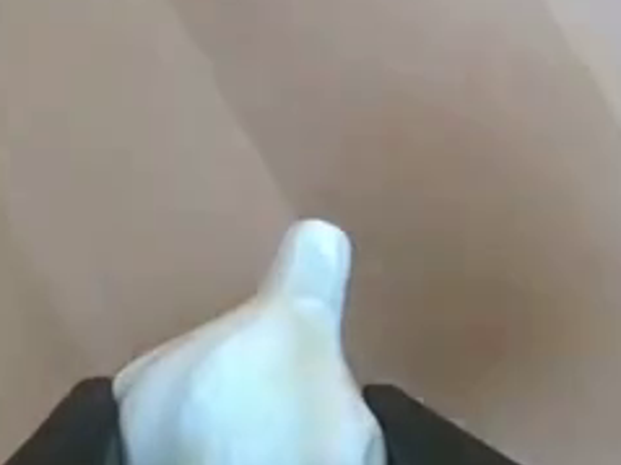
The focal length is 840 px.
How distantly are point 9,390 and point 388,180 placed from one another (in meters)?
0.077

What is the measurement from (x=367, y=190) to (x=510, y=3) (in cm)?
3.3

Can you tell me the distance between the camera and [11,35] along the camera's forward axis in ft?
0.462

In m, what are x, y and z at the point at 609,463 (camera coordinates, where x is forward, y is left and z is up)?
(0.129, -0.043, -0.034)

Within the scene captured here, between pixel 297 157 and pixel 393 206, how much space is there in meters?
0.017

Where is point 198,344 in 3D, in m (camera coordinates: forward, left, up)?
(0.093, 0.012, -0.012)

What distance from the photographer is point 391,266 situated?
0.133 meters

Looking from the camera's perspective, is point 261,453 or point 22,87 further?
point 22,87

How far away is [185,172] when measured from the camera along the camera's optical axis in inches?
5.40

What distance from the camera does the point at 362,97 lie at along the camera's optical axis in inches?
5.17

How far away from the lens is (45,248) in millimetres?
143

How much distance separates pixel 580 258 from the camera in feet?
0.419

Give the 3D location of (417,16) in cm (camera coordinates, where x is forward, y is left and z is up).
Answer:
(12.9, -1.5, 3.1)

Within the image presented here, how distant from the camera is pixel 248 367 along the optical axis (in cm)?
8.9

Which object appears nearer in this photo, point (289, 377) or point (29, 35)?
point (289, 377)

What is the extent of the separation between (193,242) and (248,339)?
0.160ft

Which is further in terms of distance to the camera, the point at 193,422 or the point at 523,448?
the point at 523,448

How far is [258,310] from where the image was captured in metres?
0.096

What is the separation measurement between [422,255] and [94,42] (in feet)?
0.207

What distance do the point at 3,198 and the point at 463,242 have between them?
0.255 ft

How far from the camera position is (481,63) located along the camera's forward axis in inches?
5.04
